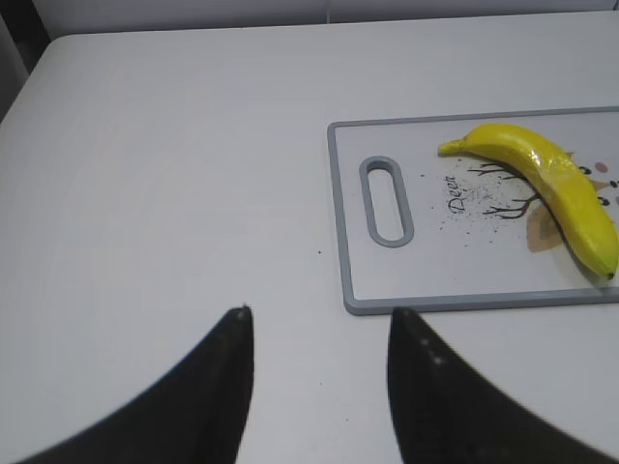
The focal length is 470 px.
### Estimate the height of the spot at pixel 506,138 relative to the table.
About 33 mm

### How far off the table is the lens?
About 338 mm

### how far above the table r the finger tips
About 224 mm

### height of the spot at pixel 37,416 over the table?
About 0 mm

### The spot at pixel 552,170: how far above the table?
About 32 mm

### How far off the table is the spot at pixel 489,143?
About 27 mm

